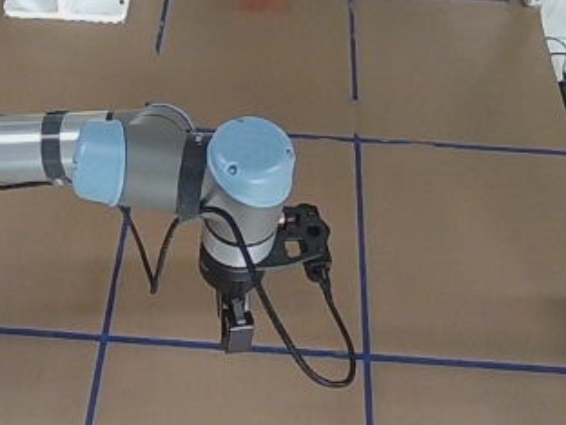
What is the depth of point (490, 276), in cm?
108.5
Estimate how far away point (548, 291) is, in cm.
106.8
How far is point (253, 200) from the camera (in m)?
0.575
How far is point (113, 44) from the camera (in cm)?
137.5
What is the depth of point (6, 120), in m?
0.728
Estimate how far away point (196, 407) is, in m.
0.961
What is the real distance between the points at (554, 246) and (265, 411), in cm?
55.6
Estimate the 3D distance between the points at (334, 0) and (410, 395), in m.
0.830
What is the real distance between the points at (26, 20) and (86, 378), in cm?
77.3
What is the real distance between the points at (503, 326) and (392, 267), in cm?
18.5
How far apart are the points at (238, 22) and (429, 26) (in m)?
0.400
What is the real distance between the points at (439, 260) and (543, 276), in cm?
16.5
